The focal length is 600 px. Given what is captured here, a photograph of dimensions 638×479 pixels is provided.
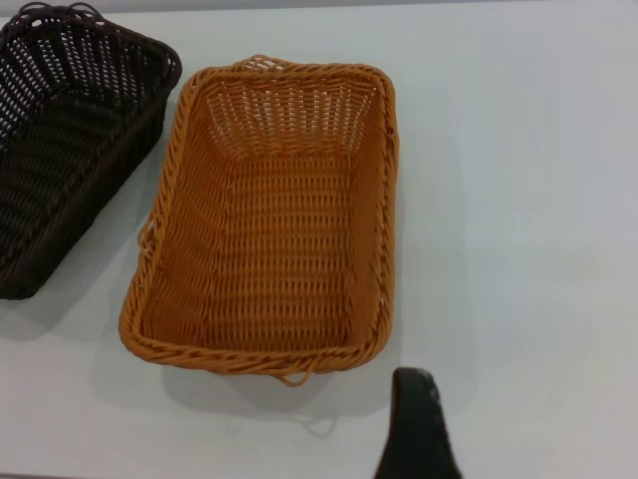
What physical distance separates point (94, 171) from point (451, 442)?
48.7cm

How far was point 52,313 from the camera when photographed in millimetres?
530

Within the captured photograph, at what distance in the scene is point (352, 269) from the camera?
518 mm

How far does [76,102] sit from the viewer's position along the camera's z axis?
2.121 ft

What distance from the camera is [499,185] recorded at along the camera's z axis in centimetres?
55.1

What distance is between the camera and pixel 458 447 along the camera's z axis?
94 mm

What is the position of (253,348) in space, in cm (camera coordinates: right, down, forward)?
(-4.8, 8.4, 48.9)

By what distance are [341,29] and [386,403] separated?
16.32 inches

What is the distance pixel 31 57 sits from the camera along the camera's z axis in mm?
633

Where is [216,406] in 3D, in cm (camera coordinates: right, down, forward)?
(-7.5, 12.6, 47.5)

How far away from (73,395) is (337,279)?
0.764 ft

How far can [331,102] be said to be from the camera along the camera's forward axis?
55.1 cm

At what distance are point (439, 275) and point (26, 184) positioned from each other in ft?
1.325

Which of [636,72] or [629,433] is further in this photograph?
[636,72]

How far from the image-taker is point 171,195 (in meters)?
0.488

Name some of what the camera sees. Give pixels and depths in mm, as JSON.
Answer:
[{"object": "brown basket", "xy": [269, 230], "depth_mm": 547}, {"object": "black basket", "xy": [69, 129], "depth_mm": 629}]
